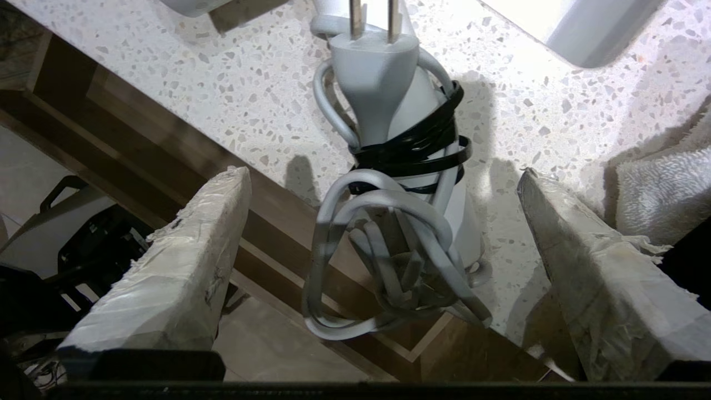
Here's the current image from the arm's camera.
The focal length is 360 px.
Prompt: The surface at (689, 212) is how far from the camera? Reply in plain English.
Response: The surface at (689, 212) sits about 14.3 centimeters away.

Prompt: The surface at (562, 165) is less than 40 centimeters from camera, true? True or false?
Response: true

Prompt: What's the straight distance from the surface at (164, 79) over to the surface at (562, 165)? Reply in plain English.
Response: The distance is about 22.6 centimeters.

